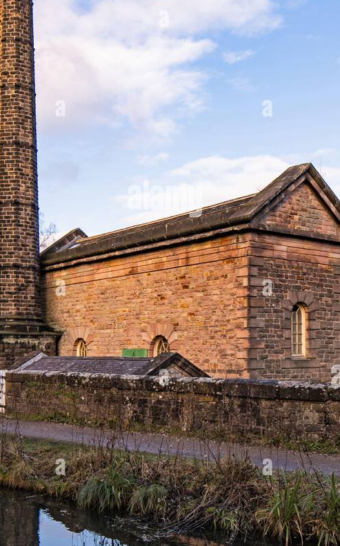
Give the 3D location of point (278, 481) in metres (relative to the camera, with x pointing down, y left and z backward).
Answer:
(2.12, -1.11, -7.11)

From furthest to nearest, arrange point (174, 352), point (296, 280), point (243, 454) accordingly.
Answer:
1. point (296, 280)
2. point (174, 352)
3. point (243, 454)

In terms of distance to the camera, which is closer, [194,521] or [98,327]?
[194,521]

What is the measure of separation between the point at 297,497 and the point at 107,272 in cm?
1330

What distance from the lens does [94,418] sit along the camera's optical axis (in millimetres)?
12812

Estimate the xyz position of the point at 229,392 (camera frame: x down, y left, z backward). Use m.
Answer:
(1.84, -0.92, -10.71)

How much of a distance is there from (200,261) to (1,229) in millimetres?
7555

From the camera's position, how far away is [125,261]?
18914mm

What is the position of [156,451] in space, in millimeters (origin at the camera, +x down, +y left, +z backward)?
(2480, 194, -9709)

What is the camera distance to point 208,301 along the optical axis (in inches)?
633

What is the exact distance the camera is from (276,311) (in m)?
16.0

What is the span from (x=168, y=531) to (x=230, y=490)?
798 millimetres

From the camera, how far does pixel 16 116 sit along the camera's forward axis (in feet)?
68.4

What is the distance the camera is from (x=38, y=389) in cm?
1444

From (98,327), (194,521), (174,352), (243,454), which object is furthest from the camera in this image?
(98,327)

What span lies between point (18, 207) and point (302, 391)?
1345cm

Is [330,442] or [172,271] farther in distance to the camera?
[172,271]

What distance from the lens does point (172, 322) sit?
17.1 metres

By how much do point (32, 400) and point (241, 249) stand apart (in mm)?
5593

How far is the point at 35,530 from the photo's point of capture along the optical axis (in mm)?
7290

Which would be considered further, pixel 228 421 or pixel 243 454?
pixel 228 421

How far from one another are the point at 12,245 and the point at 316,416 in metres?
13.6

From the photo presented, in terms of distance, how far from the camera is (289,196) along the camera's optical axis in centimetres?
1652
